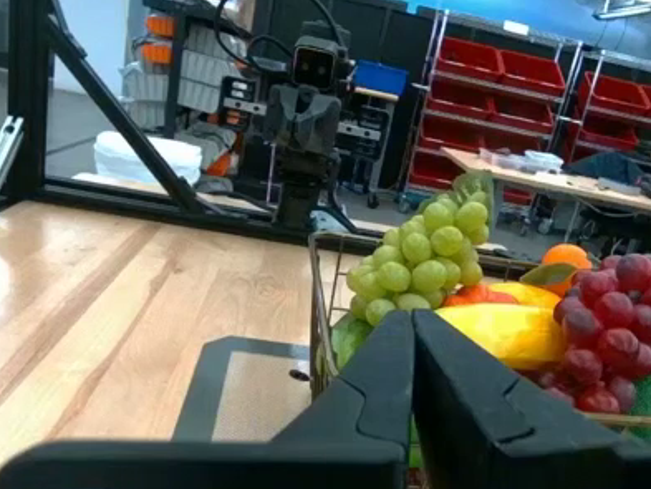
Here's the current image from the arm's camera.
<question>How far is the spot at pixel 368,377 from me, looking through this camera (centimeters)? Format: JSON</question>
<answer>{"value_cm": 7.4}</answer>
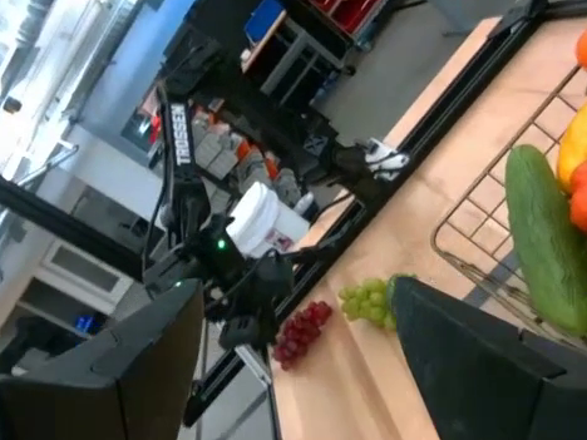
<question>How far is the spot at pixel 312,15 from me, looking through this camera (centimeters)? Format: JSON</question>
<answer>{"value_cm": 415.5}</answer>
